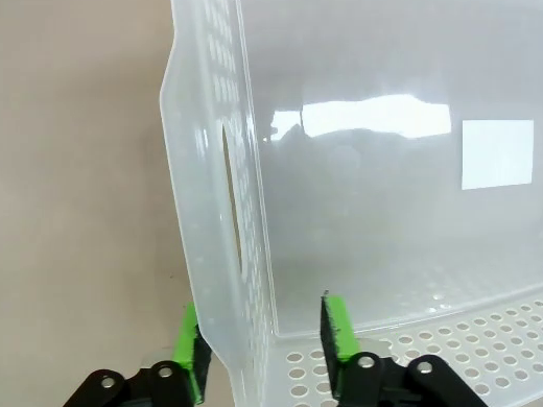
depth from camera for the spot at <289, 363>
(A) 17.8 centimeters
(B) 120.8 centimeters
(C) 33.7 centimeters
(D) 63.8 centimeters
A
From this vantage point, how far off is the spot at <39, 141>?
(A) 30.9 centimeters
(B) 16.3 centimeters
B
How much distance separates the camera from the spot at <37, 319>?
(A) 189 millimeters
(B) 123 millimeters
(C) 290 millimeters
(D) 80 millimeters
A
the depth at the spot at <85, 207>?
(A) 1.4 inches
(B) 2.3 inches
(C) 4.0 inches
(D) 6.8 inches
D
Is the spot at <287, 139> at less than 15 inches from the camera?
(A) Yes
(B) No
A
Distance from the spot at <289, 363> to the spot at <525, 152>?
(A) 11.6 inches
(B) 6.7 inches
B
